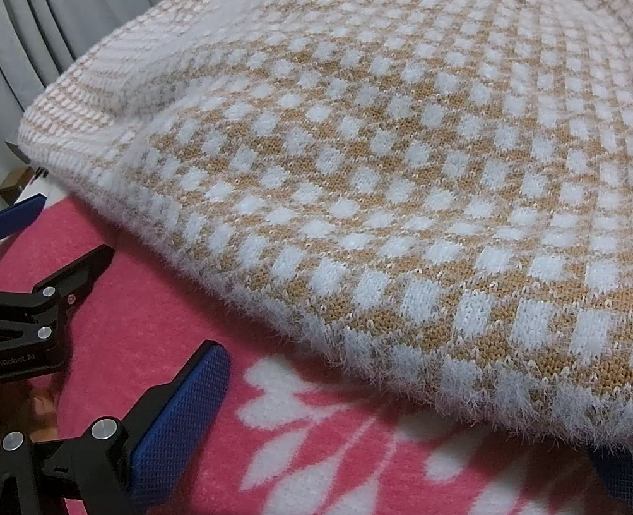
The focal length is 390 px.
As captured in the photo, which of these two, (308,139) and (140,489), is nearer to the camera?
(140,489)

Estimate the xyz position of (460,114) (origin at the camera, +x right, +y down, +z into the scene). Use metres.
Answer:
(0.043, -0.045, 0.109)

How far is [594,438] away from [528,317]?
0.029 meters

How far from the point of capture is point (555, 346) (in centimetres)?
6.0

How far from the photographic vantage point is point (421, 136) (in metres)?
0.109

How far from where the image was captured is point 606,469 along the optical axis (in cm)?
5.6

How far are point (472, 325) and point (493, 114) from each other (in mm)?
73

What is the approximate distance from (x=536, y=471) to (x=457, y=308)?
47mm

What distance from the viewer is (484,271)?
74 millimetres

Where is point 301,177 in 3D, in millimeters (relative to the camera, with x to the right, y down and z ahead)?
(-4, -23, 109)

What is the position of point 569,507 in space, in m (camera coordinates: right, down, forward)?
(0.055, 0.059, 0.061)

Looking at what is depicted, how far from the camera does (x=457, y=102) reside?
108 mm

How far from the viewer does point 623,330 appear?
0.172 feet

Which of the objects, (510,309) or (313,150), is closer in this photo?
(510,309)

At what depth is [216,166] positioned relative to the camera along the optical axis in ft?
0.372

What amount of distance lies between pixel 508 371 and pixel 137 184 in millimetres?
124

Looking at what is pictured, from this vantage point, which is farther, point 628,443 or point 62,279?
point 62,279

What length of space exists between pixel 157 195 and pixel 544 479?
13.5 centimetres

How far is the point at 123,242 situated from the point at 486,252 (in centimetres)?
15.4

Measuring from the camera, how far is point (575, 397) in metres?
0.056

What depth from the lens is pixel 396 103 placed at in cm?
11.2
